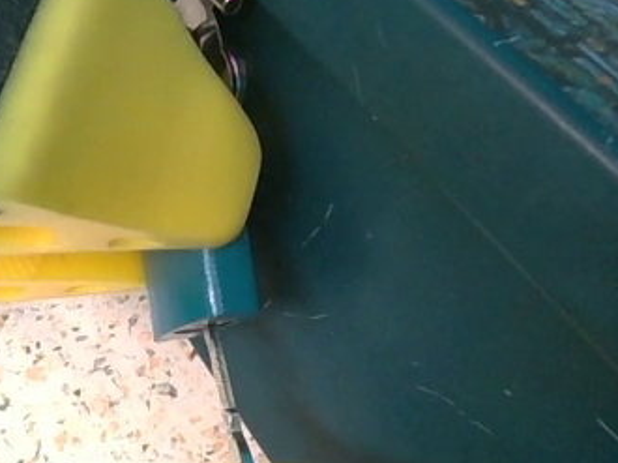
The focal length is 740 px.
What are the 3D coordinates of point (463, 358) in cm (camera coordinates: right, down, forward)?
(1.9, 1.6, 9.2)

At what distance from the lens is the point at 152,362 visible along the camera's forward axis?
19.4 cm

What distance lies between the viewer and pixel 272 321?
122 mm

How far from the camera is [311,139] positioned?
0.103m

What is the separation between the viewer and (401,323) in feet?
0.324

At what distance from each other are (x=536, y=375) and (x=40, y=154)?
5.8 cm

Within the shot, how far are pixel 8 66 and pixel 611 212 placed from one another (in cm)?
5.7

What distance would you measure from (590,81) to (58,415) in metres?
0.160

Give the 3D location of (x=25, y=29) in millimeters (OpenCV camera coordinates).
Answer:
(-27, -19, 67)

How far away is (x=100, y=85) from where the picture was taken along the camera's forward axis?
0.073 metres

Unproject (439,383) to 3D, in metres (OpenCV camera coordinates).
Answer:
(0.017, 0.020, 0.097)

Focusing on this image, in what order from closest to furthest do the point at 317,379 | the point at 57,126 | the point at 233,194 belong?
the point at 57,126, the point at 233,194, the point at 317,379

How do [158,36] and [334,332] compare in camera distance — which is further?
[334,332]

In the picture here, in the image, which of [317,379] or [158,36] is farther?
[317,379]

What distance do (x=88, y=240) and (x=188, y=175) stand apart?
0.045ft

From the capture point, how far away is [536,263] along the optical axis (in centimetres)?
7.7

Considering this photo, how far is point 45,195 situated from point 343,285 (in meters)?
0.050

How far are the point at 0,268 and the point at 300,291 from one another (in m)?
0.044

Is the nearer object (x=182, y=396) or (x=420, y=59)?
(x=420, y=59)

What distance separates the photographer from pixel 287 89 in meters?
0.104

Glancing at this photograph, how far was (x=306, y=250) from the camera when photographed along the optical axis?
0.361ft

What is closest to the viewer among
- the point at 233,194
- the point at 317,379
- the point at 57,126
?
the point at 57,126

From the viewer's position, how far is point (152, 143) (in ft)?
0.262
